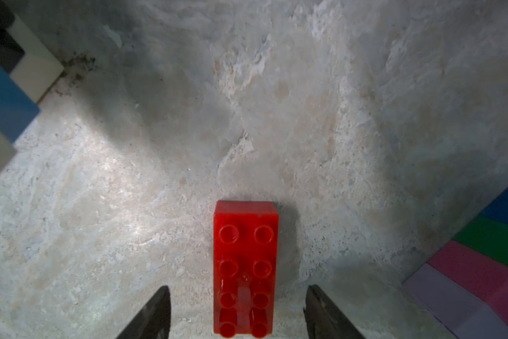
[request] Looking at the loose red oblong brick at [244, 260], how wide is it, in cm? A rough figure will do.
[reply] 3
